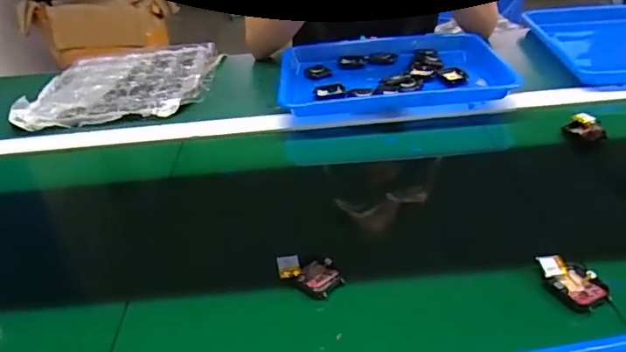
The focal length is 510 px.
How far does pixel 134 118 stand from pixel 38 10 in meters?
1.30

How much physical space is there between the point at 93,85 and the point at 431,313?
0.65 metres

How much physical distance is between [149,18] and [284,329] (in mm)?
1519

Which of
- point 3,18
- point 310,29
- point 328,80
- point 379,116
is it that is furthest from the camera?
point 3,18

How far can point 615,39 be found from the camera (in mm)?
948

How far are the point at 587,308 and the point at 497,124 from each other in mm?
349

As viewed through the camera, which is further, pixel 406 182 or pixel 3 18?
pixel 3 18

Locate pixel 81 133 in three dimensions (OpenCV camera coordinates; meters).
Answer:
(-0.332, -0.061, 0.729)

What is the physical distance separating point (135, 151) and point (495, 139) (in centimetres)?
50.3

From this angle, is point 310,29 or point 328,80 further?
point 310,29

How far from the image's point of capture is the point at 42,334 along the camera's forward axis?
0.85 metres

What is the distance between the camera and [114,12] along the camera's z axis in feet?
5.85

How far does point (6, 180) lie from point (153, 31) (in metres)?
1.26

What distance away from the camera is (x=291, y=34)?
0.91 metres

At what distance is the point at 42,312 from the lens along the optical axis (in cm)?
84.9

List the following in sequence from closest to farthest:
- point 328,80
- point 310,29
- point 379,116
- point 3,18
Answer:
1. point 379,116
2. point 328,80
3. point 310,29
4. point 3,18

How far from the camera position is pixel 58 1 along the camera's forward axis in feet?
5.70

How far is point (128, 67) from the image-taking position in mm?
888

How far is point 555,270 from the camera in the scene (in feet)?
1.41

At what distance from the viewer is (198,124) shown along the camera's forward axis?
0.73 meters

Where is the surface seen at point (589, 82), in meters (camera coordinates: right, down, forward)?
(0.394, -0.133, 0.724)

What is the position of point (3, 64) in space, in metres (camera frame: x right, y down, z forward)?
(-1.108, -0.398, 1.816)

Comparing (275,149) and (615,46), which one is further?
(615,46)
